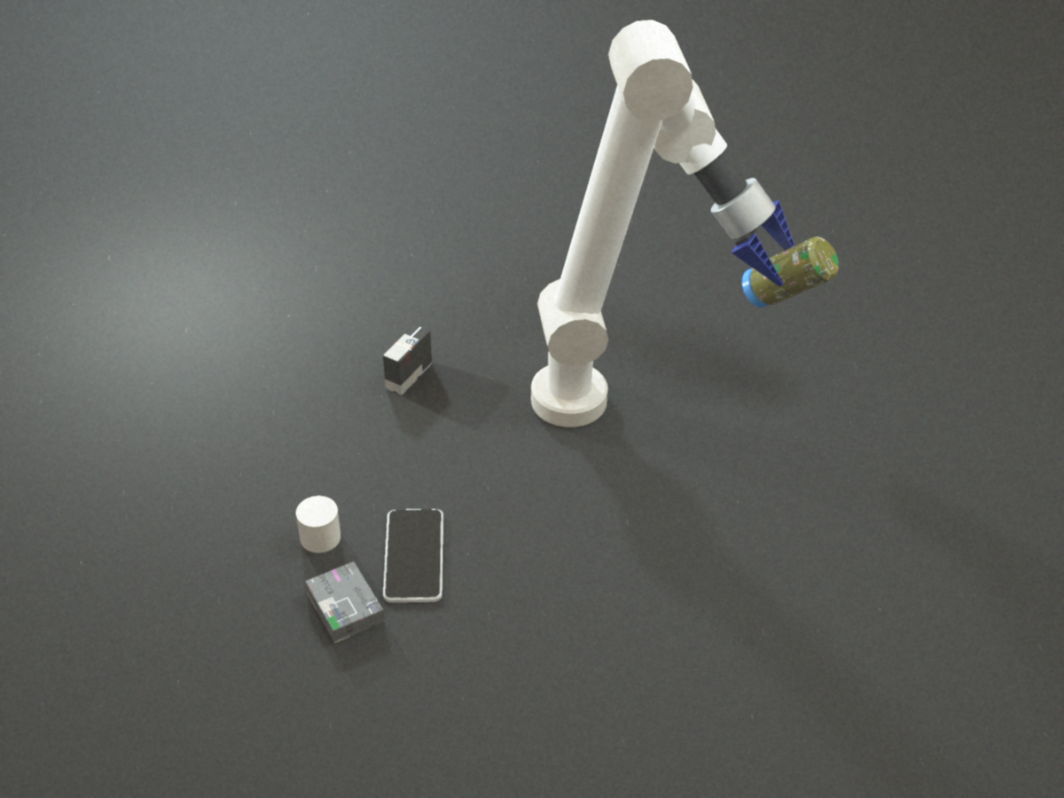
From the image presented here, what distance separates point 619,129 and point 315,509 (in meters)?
0.626

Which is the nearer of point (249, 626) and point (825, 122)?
point (249, 626)

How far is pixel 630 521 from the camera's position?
6.006 feet

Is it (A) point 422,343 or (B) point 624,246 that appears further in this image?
(B) point 624,246

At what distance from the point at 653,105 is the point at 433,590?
2.182 ft

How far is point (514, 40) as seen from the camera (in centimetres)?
279.0

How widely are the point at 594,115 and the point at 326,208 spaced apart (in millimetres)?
571

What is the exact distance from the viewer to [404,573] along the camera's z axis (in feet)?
5.740

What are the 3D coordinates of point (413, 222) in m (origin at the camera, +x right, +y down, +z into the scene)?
(-0.203, -0.302, 2.321)

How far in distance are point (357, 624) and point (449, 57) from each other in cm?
143.8

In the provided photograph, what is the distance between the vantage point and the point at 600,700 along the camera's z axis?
1622 mm

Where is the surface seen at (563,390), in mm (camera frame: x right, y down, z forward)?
(45, -12, 1942)

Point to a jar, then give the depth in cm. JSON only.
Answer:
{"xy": [793, 272], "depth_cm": 184.9}

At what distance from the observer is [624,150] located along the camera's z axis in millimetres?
1674

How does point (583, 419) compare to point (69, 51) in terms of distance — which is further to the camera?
point (69, 51)

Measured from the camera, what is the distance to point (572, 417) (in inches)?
76.51

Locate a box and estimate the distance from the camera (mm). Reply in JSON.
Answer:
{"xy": [344, 602], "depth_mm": 1691}

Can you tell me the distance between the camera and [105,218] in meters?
2.318

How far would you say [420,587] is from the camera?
1.733m
